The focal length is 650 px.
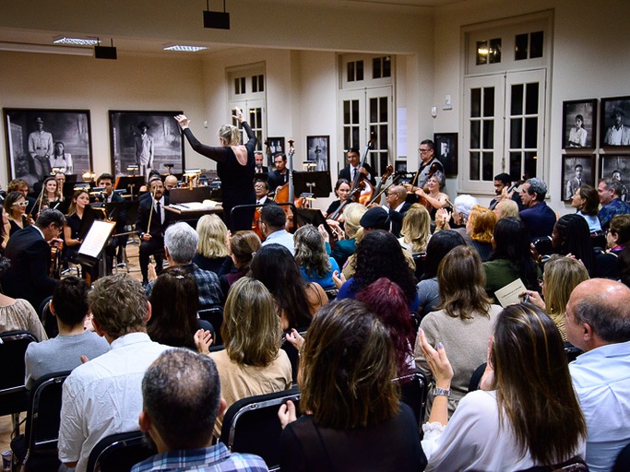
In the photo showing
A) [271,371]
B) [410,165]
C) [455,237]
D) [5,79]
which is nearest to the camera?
[271,371]

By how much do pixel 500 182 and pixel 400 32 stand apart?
3.09 metres

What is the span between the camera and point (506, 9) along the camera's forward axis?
924 centimetres

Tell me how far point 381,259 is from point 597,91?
6082mm

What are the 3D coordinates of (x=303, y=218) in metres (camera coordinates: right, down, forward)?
(-0.12, -0.18, 6.75)

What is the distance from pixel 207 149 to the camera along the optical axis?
5916 millimetres

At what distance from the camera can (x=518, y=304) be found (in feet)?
6.49

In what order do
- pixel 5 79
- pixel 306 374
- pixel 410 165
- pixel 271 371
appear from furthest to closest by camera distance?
1. pixel 5 79
2. pixel 410 165
3. pixel 271 371
4. pixel 306 374

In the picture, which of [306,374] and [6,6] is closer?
[306,374]

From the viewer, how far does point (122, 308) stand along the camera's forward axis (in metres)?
2.59

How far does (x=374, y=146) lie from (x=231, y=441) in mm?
9861

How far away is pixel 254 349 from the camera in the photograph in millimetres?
2514

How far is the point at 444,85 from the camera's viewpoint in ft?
34.0

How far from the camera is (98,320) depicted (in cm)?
260

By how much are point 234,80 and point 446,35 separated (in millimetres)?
6332

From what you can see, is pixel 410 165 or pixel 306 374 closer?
pixel 306 374

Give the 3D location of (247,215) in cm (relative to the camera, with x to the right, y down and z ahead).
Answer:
(-68, -21, 655)

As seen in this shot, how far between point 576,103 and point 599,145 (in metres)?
0.64

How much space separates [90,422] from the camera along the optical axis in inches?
89.5

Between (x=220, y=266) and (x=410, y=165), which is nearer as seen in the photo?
(x=220, y=266)

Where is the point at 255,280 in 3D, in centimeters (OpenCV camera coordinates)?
(-25, 19, 271)

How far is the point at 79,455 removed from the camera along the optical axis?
232 cm

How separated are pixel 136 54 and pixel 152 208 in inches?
341
